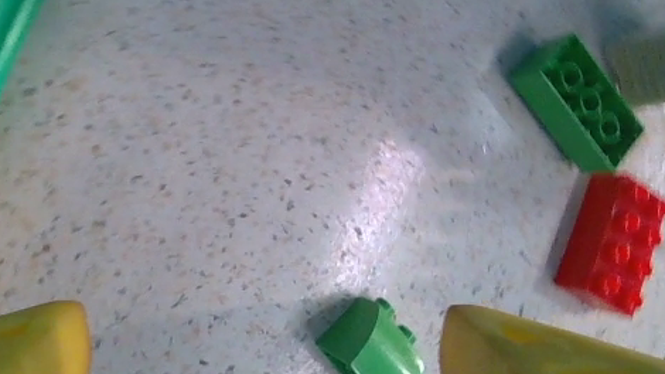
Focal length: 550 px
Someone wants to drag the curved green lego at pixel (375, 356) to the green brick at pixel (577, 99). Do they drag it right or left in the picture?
right

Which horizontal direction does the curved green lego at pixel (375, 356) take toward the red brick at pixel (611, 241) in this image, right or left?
right

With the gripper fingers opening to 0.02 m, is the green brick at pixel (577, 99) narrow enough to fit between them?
nope

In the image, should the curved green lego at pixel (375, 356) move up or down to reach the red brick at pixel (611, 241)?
up

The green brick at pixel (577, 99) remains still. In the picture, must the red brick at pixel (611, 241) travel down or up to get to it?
up

